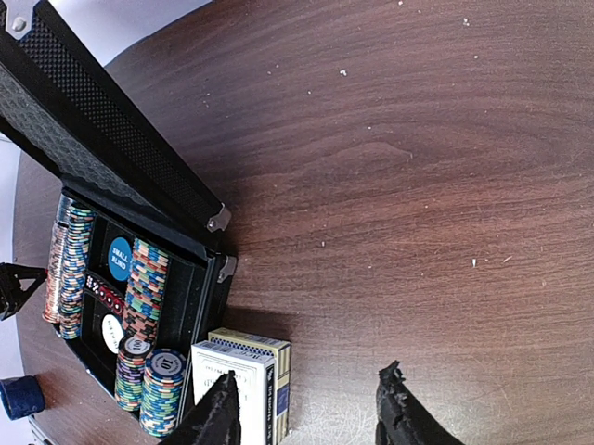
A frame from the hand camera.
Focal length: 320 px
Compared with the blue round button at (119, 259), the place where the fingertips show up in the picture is lower.
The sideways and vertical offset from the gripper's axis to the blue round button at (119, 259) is 20 centimetres to the left and 7 centimetres down.
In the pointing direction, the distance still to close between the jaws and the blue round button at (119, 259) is 20 centimetres.
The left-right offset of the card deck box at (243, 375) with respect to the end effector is 4 centimetres to the left.
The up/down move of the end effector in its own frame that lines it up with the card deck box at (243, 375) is 9 centimetres down.
